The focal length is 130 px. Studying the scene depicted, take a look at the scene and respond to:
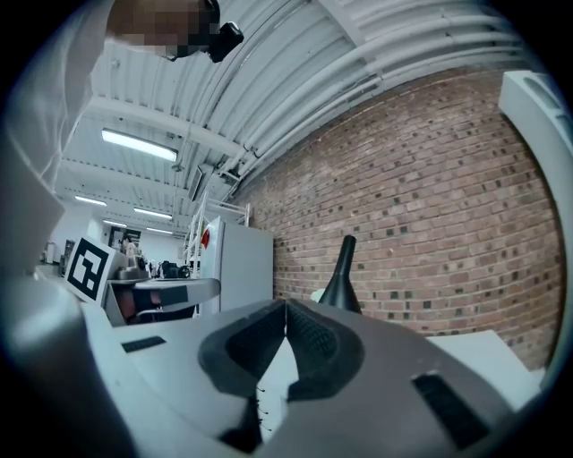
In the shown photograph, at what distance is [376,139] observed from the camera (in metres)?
0.77

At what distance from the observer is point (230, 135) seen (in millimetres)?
1591

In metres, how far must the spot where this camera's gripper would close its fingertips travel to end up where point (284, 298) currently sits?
1.18

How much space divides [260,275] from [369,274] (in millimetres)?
820

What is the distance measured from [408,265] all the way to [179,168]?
269.8 cm

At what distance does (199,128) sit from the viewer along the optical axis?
1302 mm

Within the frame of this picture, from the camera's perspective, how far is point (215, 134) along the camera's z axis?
1458mm

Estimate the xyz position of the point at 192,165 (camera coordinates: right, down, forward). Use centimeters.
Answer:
(-173.7, -117.0, 205.4)

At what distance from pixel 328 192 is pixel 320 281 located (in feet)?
2.21

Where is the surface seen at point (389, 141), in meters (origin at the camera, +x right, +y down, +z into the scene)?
(0.701, -0.603, 0.699)

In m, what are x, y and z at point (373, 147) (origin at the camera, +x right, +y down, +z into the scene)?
(0.616, -0.591, 0.784)

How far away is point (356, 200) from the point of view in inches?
33.00

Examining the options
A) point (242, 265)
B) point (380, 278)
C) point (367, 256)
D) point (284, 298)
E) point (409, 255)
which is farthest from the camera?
point (284, 298)

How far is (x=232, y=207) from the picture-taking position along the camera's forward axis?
1.64 m

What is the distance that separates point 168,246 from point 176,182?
4036 mm

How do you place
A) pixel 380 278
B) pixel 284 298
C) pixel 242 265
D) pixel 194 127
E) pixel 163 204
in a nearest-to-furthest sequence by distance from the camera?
pixel 380 278, pixel 242 265, pixel 284 298, pixel 194 127, pixel 163 204

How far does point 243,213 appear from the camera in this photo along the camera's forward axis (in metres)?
1.74

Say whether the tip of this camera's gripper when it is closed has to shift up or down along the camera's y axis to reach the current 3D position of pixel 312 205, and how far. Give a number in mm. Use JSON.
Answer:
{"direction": "up", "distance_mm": 255}

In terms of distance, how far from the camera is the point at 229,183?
207.8 centimetres

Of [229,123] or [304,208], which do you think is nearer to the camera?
[304,208]

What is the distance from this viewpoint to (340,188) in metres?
0.94

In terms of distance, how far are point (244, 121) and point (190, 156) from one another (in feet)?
3.93

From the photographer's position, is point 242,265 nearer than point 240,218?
Yes

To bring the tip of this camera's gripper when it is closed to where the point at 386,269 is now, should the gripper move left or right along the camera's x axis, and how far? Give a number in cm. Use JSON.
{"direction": "right", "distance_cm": 55.6}

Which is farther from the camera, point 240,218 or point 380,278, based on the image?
point 240,218

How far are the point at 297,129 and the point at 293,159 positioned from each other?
32.9 cm

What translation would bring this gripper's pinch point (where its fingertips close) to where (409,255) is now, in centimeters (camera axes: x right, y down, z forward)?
(64.9, 8.4, 45.7)
